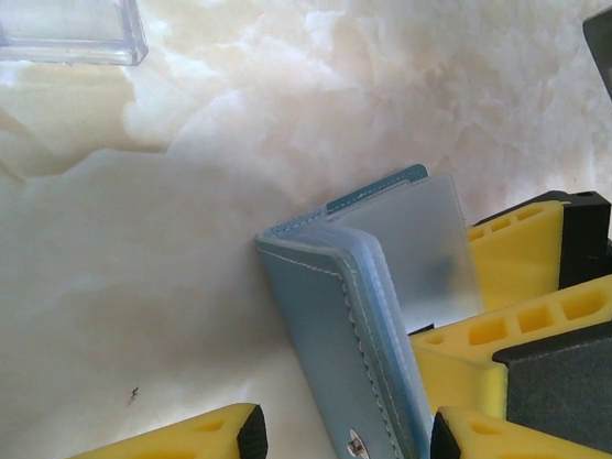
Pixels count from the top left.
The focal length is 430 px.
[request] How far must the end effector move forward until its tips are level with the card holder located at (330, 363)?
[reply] Roughly 2.7 cm.
